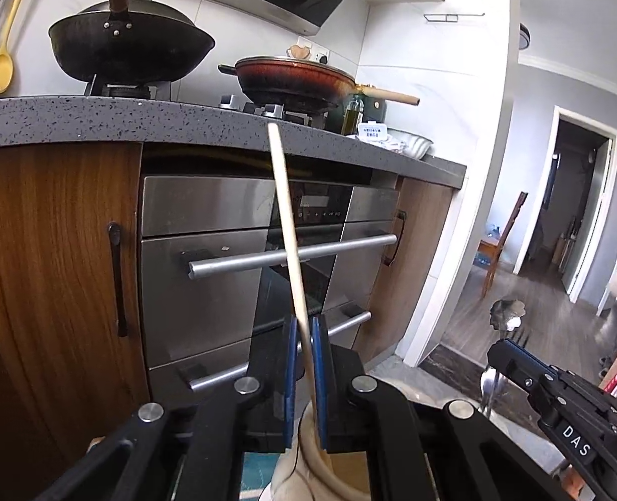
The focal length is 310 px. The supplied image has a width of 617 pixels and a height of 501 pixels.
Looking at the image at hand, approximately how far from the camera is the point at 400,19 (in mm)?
1014

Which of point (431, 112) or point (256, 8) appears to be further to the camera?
point (431, 112)

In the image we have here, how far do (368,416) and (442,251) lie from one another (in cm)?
111.7

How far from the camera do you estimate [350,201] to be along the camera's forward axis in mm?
587

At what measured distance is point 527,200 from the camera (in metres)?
2.776

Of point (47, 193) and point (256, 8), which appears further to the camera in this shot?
point (256, 8)

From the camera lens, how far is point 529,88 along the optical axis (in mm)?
2465

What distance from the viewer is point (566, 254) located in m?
3.360

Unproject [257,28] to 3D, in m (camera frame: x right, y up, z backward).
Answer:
(-0.168, 0.745, -0.827)

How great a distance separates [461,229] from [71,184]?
110.6 cm

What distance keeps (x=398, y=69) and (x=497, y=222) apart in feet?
8.860

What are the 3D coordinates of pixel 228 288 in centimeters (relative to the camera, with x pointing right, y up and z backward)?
(-12.1, -5.7, -45.0)

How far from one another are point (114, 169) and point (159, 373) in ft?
1.015

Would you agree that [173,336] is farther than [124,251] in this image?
Yes

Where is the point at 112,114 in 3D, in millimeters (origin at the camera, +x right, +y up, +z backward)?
(-182, 128, -224)

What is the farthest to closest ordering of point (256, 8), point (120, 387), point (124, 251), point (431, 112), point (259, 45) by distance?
point (431, 112) → point (259, 45) → point (256, 8) → point (120, 387) → point (124, 251)

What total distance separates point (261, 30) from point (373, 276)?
87.8 centimetres

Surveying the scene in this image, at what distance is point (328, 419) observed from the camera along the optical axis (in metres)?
0.069

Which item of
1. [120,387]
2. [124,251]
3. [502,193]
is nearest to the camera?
[124,251]

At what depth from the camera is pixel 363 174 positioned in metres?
0.649

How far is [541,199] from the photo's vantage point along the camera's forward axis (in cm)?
266.4

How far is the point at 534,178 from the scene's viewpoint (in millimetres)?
2672

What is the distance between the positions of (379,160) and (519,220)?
127.48 inches
